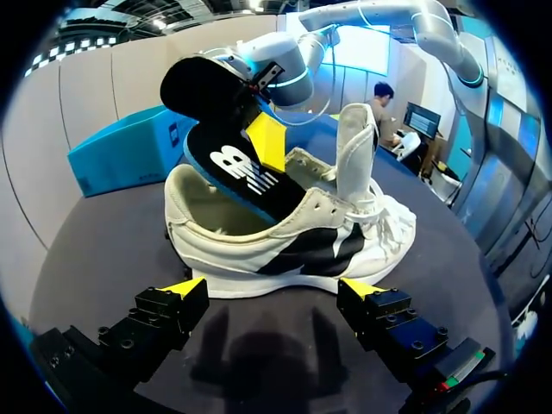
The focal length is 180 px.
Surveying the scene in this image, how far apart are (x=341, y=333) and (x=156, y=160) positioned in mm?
408

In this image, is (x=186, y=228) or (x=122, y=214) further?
(x=122, y=214)

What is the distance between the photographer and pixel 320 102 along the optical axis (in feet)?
5.993

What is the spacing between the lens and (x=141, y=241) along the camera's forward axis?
21.5 centimetres

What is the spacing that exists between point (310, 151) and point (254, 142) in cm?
37.4

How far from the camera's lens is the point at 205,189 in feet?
0.474

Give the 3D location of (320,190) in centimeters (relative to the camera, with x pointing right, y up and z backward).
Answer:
(3.0, 1.4, -11.5)

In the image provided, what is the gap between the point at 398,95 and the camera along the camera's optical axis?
5.419ft

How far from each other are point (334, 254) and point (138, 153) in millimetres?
383

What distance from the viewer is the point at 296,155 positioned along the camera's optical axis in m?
0.154

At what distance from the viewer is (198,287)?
9.8cm

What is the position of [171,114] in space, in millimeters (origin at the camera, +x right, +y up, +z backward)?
(-243, 229, -336)

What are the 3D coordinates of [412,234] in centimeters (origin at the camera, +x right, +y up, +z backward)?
(16.8, -2.8, -17.4)

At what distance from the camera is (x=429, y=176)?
1865 mm

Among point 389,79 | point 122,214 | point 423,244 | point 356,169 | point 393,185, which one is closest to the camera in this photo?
point 356,169

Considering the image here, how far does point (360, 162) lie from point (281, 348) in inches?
6.47

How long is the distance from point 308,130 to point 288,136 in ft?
0.384

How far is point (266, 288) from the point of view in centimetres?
16.5

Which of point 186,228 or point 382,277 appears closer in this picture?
point 186,228

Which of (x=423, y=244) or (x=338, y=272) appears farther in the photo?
(x=423, y=244)

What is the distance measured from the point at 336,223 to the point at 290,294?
0.093 meters

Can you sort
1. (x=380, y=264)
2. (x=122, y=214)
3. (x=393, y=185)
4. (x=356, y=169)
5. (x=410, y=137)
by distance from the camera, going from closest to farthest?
(x=356, y=169)
(x=380, y=264)
(x=122, y=214)
(x=393, y=185)
(x=410, y=137)

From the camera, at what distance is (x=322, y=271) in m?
0.153
